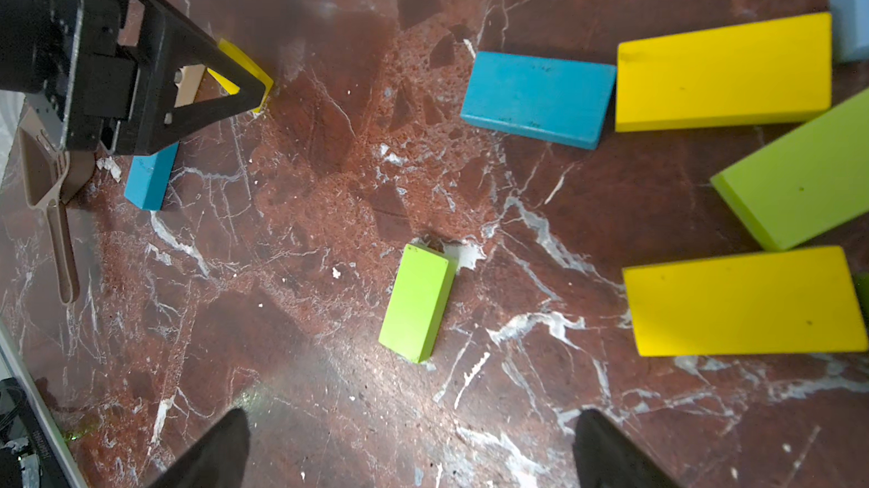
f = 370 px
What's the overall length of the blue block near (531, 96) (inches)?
~2.3 inches
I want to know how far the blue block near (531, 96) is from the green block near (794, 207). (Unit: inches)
~3.7 inches
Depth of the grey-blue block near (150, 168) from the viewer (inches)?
~11.3 inches
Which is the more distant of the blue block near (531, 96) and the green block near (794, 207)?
the blue block
